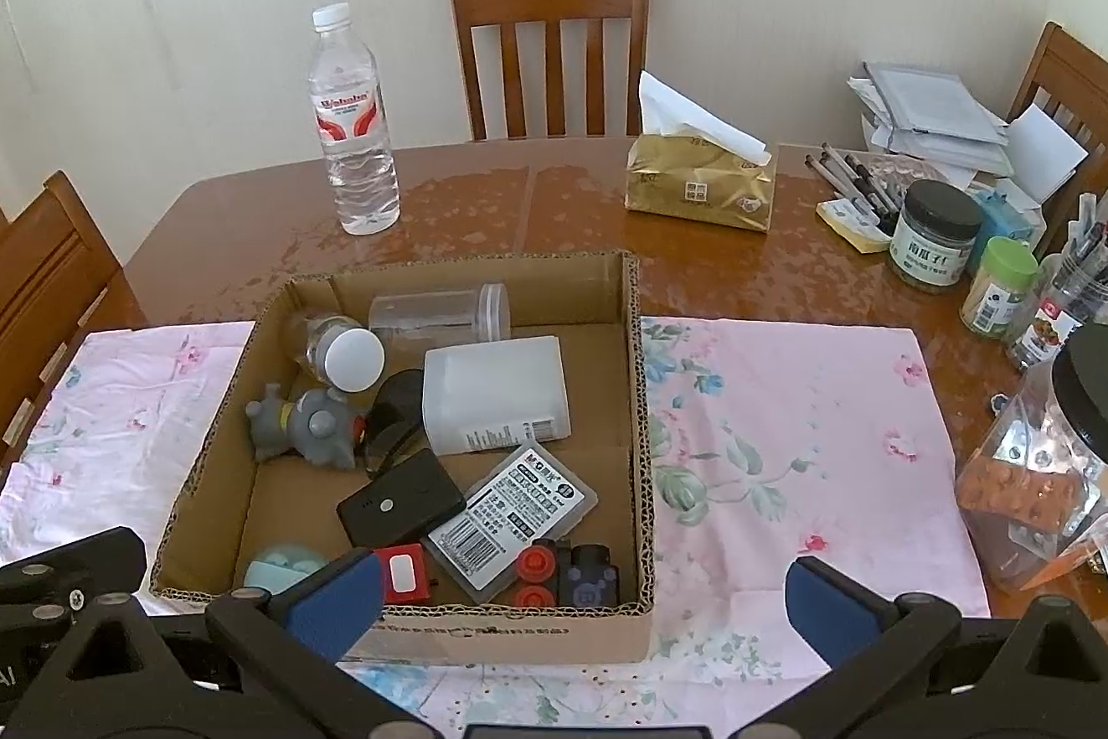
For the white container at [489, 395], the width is 8.3 cm.
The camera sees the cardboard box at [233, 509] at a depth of 33.6 cm.
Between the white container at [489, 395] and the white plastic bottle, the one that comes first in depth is the white container.
